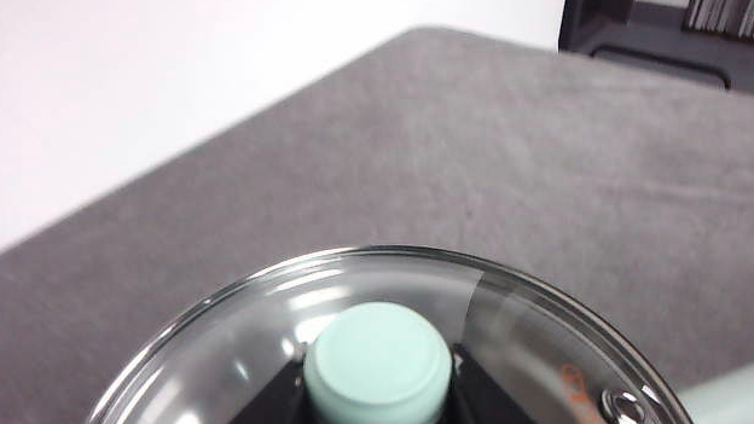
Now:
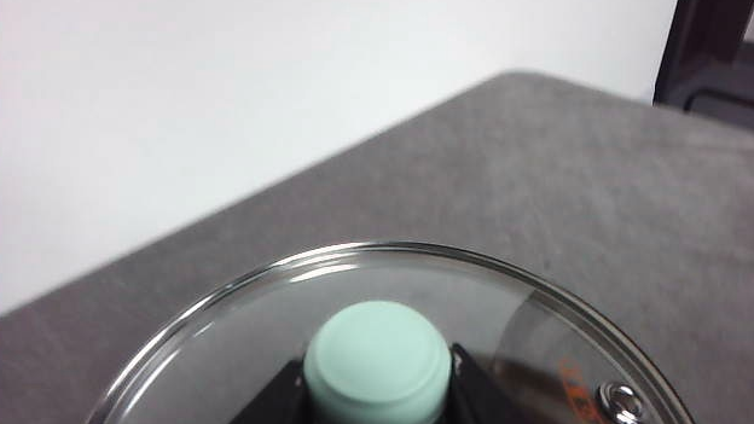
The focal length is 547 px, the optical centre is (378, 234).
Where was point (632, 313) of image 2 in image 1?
[554, 253]
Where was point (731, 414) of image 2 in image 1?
[653, 339]
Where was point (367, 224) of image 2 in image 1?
[283, 189]
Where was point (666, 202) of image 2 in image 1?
[577, 144]
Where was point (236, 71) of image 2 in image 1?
[118, 31]
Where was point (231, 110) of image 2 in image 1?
[117, 75]
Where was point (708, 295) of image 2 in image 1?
[623, 228]
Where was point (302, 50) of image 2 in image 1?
[193, 5]
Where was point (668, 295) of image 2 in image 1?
[586, 232]
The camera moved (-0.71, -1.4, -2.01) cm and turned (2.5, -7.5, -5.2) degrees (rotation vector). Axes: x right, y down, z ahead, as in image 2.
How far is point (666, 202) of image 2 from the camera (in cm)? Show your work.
In image 1: (577, 144)
Lens distortion: small
Corrected for the turn = (577, 144) rotated by (-2.5, 7.5, 5.2) degrees = (668, 186)
Shift in y = 186 - 202 = -16 px
Pixels from centre = 186 - 234 = -48 px
Depth = (focal length * move down - pixels from centre * move ahead) / shift = (547 * (-1.4) - (-48) * (-2.01)) / (-16) = (-765.8 - 96.48) / (-16) = -862.28 / (-16) = 53.9 cm
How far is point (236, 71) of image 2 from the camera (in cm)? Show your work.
In image 1: (118, 31)
Lens distortion: small
Corrected for the turn = (118, 31) rotated by (-2.5, 7.5, 5.2) degrees = (221, 49)
Shift in y = 49 - 71 = -22 px
Pixels from centre = 49 - 234 = -185 px
Depth = (focal length * move down - pixels from centre * move ahead) / shift = (547 * (-1.4) - (-185) * (-2.01)) / (-22) = (-765.8 - 371.85) / (-22) = -1137.65 / (-22) = 51.7 cm
